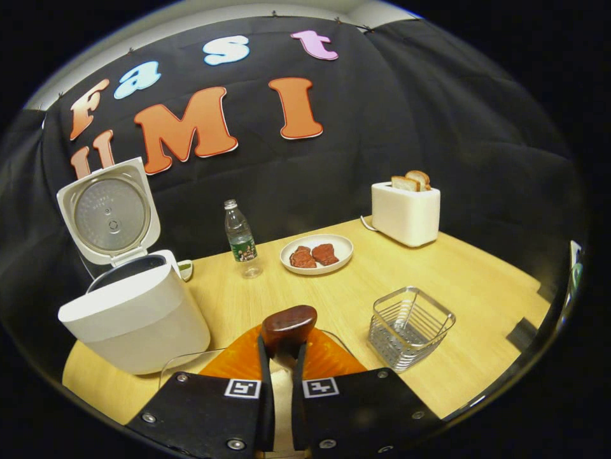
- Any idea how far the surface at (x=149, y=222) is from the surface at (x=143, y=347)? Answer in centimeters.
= 33.2
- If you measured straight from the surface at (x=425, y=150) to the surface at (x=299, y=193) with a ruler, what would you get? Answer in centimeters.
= 63.8
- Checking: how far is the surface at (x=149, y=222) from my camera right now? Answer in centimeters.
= 37.9
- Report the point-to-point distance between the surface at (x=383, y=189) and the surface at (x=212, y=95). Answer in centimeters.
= 68.5
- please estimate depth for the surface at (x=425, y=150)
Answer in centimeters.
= 75.4
